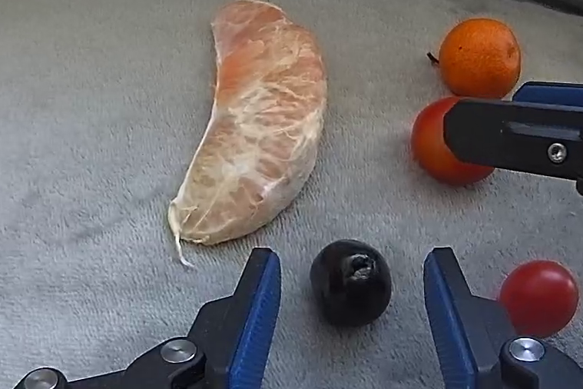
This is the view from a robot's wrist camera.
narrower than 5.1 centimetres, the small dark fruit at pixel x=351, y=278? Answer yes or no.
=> Yes
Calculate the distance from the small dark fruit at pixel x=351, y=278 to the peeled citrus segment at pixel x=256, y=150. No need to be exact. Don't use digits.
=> Five centimetres
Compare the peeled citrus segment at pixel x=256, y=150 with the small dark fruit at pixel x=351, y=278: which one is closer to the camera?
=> The small dark fruit
